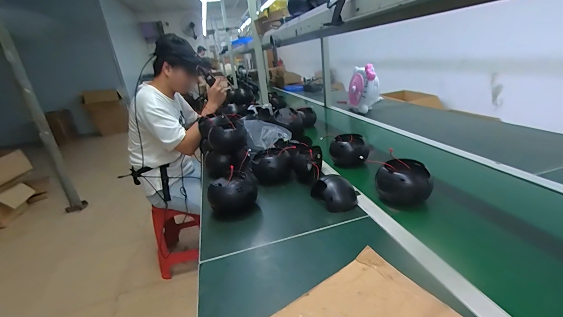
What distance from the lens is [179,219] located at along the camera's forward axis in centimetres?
174.2

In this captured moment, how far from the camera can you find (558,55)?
2011 mm

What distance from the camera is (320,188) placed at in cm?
69.9

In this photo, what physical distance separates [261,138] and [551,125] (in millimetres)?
2354

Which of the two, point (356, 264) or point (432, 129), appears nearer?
point (356, 264)

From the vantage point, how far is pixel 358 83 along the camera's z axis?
1.534 meters

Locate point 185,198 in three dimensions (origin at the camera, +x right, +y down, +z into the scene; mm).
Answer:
(-477, 200, 1356)

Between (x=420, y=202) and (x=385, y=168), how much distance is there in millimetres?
116

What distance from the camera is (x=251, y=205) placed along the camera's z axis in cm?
73.8

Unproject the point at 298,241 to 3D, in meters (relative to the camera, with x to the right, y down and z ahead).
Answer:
(0.037, 0.178, 0.586)

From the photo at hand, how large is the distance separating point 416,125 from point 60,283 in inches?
85.99

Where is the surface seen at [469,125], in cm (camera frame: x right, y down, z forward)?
(99.6, -17.5, 144.5)

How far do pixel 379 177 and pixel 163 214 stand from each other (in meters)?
1.158

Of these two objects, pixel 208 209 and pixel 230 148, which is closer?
pixel 208 209

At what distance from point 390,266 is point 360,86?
1.252m

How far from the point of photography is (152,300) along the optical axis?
1.431 meters

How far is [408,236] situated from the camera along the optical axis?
583mm

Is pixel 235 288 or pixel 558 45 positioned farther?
pixel 558 45

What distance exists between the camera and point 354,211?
680 millimetres

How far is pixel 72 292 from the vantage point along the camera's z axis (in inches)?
55.71

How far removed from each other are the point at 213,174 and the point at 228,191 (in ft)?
0.847

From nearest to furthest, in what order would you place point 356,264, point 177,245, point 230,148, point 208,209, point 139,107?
point 356,264
point 208,209
point 230,148
point 139,107
point 177,245

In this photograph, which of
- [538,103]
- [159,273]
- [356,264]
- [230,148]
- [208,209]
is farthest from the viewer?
[538,103]
